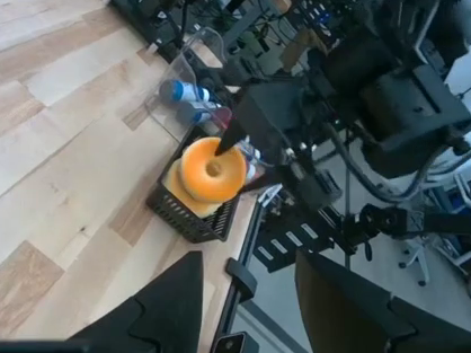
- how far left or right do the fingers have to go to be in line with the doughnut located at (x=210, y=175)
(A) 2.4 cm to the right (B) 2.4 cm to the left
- (B)
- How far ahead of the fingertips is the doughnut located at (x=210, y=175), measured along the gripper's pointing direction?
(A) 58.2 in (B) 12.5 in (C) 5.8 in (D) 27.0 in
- (B)
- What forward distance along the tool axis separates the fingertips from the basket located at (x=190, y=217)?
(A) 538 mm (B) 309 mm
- (B)
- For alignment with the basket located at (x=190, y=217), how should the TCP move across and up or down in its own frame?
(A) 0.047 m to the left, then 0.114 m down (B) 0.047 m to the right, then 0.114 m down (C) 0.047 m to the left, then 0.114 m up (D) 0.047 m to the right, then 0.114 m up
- (A)
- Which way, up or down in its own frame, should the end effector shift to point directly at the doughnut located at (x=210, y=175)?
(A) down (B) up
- (A)
